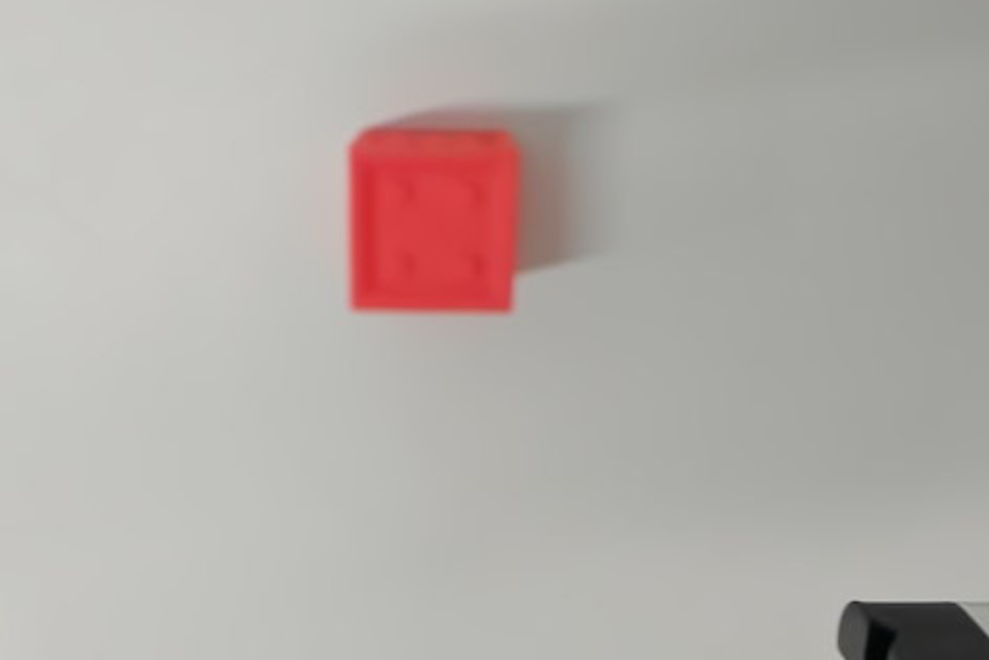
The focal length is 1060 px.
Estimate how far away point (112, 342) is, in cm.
40.5
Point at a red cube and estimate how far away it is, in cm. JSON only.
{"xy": [434, 193], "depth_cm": 33.9}
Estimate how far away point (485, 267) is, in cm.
34.5
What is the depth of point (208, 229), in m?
0.39
